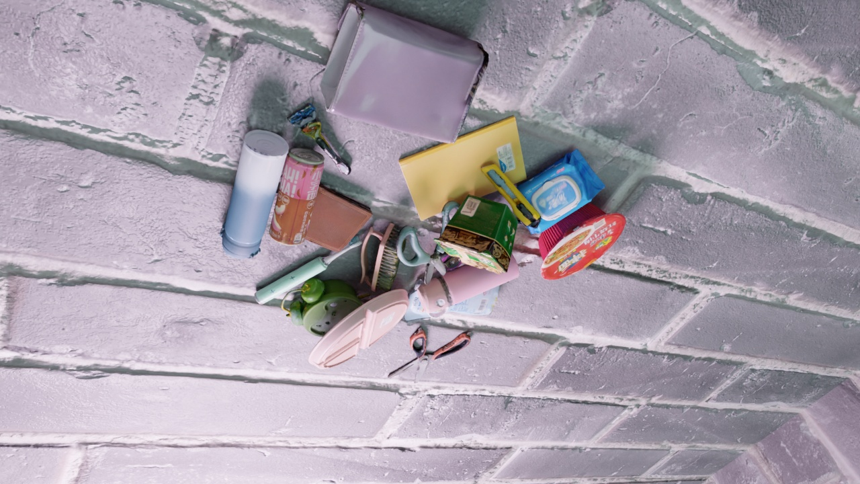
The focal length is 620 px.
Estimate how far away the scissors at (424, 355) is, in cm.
141.9
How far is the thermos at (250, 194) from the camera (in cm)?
94.6
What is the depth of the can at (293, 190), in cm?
95.2
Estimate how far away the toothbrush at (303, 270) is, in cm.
111.2
